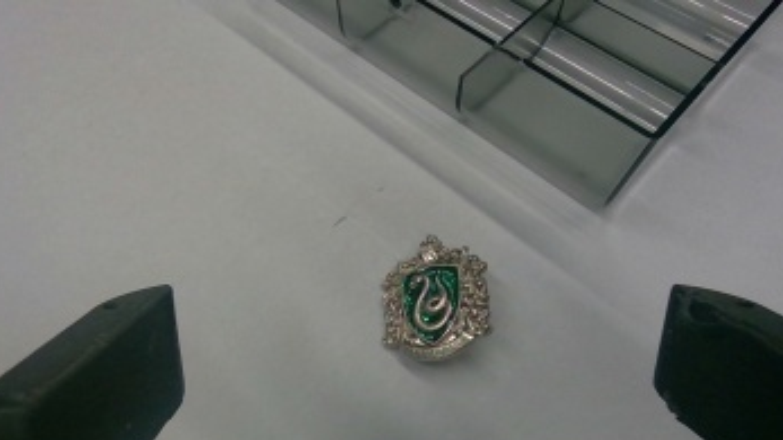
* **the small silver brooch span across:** 3.2 cm
